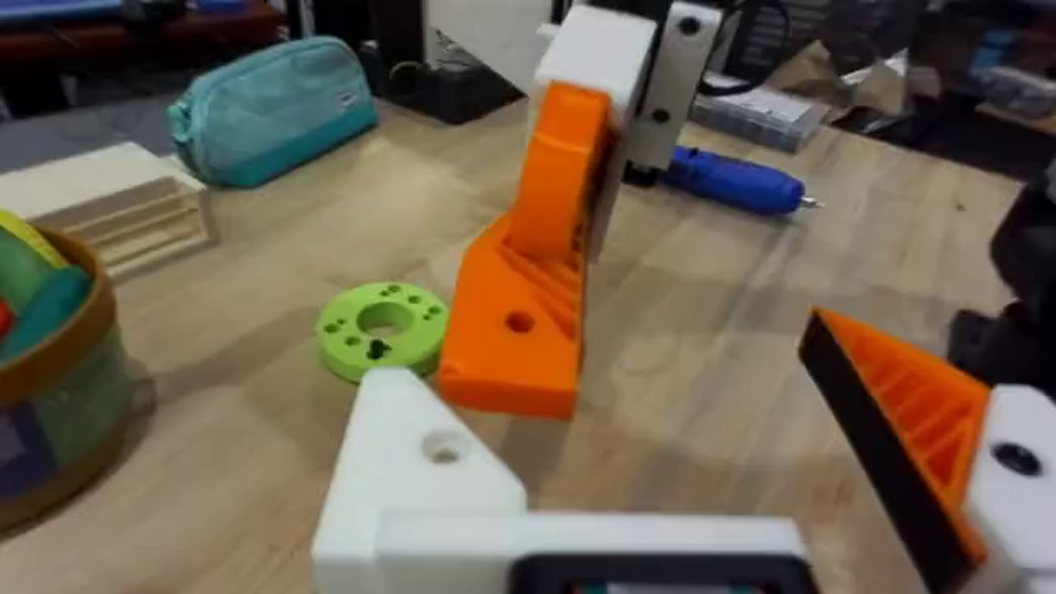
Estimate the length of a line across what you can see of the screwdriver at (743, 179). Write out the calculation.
Real span ≈ 4.5 cm
Edges: (736, 207), (748, 162)
Span in the image = √((748 - 736)² + (207 - 162)²) = 47 px
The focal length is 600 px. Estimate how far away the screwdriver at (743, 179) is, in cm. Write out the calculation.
Distance = focal length · real span / span in the image = 600 · 4.5 / 47 = 57.4 cm
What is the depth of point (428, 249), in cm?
50.9
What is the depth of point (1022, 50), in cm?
149.9
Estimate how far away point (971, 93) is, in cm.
155.0
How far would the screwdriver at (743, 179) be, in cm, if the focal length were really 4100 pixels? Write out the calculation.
Distance = focal length · real span / span in the image = 4100 · 4.5 / 47 = 392.6 cm
